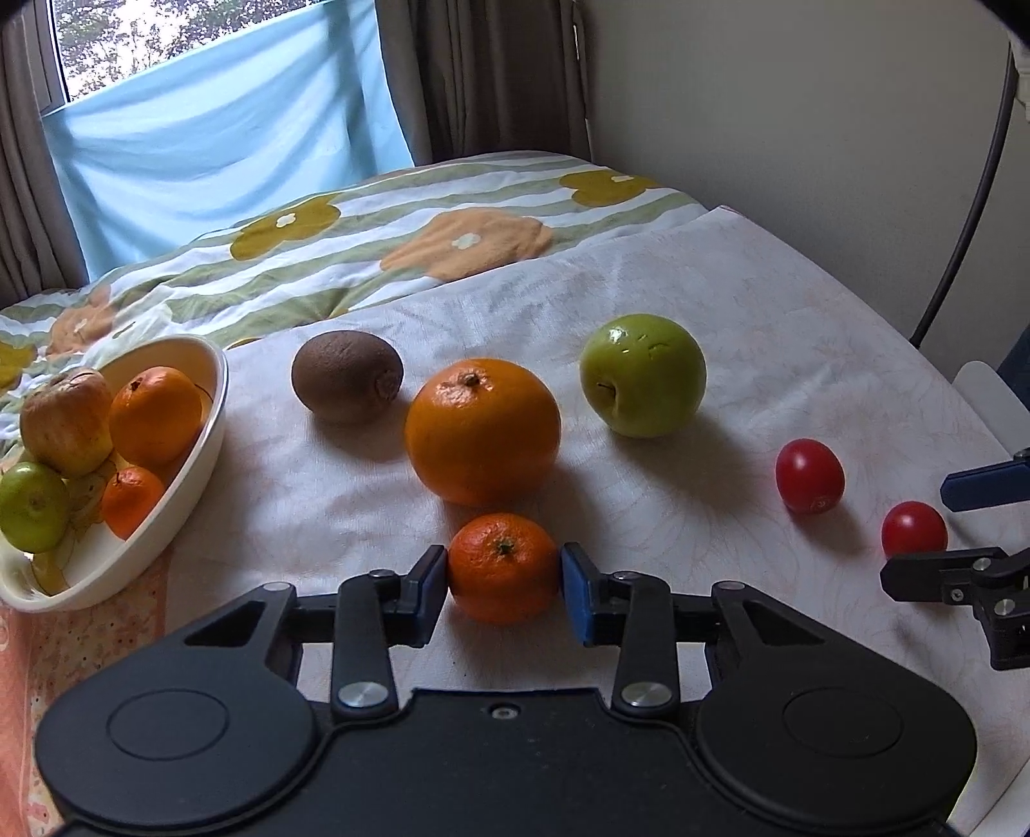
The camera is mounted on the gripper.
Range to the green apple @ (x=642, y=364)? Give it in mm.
Approx. 182 mm
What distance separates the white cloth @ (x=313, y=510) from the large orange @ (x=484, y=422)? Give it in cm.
Approx. 9 cm
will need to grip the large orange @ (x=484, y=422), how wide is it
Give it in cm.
Approx. 6 cm
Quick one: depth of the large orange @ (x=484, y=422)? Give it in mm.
Approx. 167 mm
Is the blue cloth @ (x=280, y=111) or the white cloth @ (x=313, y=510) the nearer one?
The white cloth
